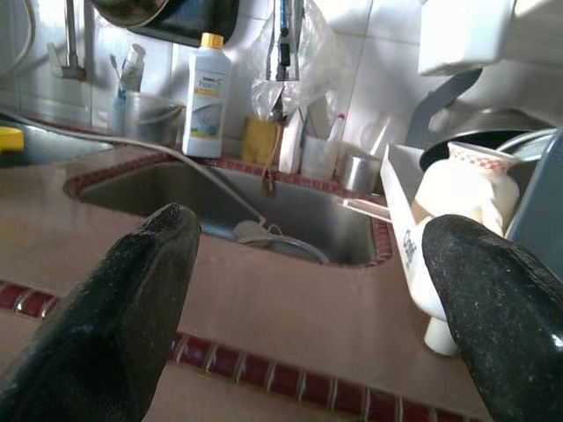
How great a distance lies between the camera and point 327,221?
0.68m

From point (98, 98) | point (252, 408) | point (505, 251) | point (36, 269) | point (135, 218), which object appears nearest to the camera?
point (505, 251)

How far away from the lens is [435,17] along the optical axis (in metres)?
0.45

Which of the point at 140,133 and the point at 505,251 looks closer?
the point at 505,251

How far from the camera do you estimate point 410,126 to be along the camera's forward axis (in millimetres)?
638

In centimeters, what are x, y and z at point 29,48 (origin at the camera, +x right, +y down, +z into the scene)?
(-57.5, -34.7, 79.5)

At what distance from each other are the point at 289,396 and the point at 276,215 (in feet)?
1.65

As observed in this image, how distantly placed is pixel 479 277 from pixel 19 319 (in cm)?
27.6

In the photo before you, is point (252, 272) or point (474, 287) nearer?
point (474, 287)

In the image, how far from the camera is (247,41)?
710mm

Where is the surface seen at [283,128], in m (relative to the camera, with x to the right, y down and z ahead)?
(0.000, -0.144, 0.687)

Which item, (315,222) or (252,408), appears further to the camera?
(315,222)

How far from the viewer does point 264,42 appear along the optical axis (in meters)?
0.70

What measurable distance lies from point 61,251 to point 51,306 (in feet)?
0.26

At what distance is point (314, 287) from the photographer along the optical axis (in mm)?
316

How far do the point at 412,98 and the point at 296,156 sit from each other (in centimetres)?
24.9

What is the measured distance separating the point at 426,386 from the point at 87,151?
750 mm

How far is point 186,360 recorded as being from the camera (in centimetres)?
21.7

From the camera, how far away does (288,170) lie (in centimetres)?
69.9

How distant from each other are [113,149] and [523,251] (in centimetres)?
69.1

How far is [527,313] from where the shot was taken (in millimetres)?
62

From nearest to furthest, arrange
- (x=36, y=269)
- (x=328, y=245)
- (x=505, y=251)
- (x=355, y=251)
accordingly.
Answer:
(x=505, y=251)
(x=36, y=269)
(x=355, y=251)
(x=328, y=245)

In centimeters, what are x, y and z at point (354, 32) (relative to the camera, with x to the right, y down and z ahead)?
(13.5, -32.4, 67.2)
